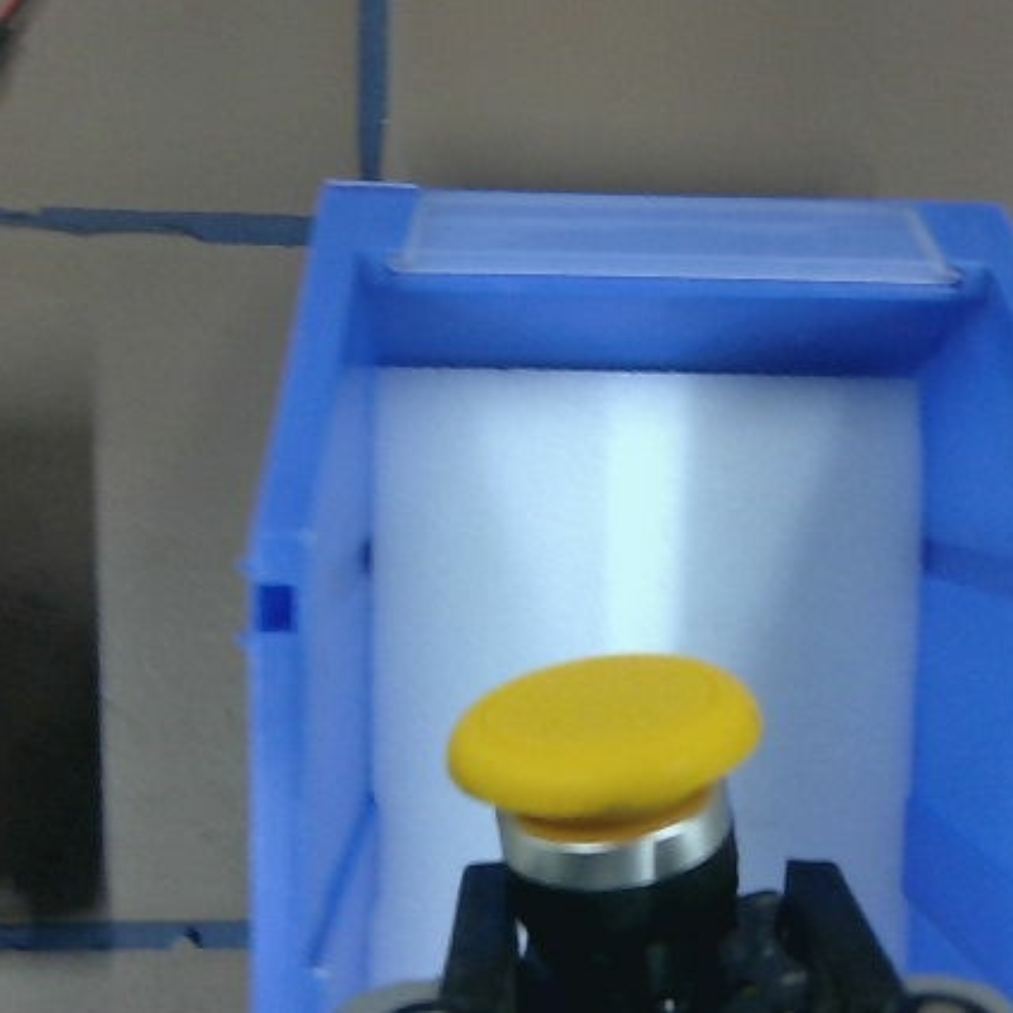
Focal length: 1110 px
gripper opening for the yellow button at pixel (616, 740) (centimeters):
4
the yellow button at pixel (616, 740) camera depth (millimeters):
143
